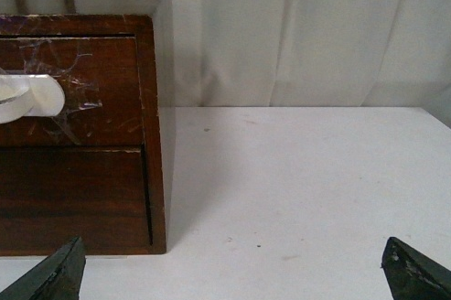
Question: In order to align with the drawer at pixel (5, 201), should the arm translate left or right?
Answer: left

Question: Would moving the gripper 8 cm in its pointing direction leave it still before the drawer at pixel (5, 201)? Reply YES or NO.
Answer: YES

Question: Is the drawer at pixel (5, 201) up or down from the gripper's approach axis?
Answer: down

